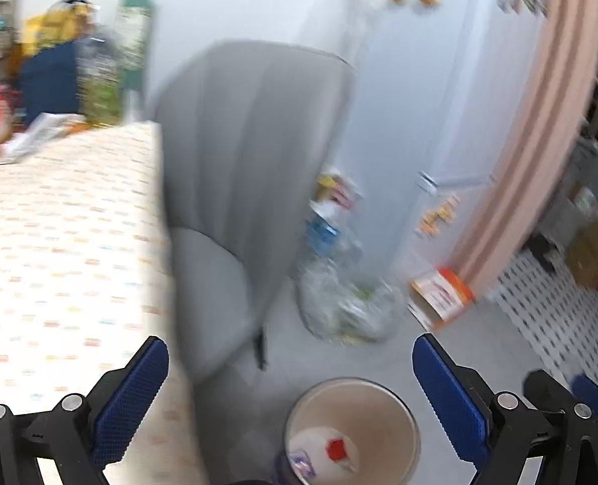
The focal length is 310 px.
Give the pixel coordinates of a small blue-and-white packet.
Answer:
(302, 463)

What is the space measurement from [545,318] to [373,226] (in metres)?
1.25

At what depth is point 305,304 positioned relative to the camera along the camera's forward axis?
103.3cm

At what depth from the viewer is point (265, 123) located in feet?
1.81

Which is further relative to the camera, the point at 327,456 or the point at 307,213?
the point at 327,456

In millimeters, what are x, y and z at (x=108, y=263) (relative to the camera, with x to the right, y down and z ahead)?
(-172, 18, 240)

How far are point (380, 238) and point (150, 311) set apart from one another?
0.98 metres

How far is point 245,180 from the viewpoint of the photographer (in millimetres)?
615

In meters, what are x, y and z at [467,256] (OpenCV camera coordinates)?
(0.756, 0.057, 1.240)

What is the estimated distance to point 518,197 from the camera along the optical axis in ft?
3.21

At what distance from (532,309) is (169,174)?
1.84 m

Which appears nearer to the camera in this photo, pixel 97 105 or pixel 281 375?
pixel 97 105

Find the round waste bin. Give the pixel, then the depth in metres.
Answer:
(352,440), 0.633 metres

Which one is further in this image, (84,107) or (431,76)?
(431,76)

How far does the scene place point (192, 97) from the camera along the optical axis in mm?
607

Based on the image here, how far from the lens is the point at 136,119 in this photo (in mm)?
538

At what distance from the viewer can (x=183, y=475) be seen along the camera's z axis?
5.32 inches

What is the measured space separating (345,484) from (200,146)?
2.754ft

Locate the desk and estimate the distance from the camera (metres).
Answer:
(39, 242), 0.238 metres

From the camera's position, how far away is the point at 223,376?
89.8 centimetres
